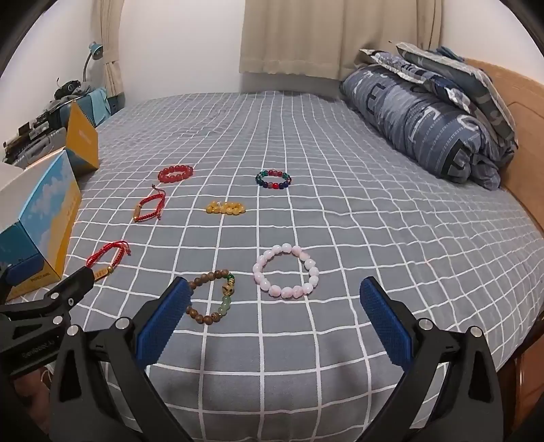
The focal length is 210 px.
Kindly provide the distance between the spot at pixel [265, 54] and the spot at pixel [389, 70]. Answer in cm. 62.8cm
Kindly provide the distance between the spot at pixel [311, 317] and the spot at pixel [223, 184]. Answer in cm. 26.8cm
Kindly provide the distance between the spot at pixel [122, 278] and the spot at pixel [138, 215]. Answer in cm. 11.8cm
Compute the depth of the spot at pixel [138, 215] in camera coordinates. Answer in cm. 27.7cm
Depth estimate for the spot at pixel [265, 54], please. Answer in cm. 84.5cm
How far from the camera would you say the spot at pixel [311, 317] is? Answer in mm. 186mm
